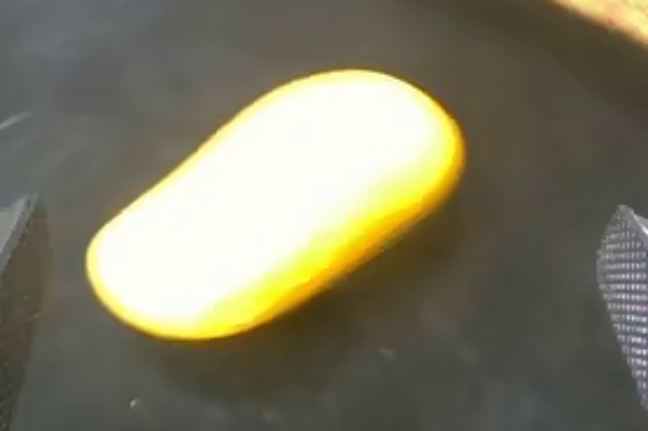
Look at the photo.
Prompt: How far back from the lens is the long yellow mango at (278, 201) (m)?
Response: Around 0.226 m

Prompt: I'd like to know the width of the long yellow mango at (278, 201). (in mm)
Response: Around 64 mm

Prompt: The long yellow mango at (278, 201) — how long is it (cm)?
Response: Around 11.7 cm

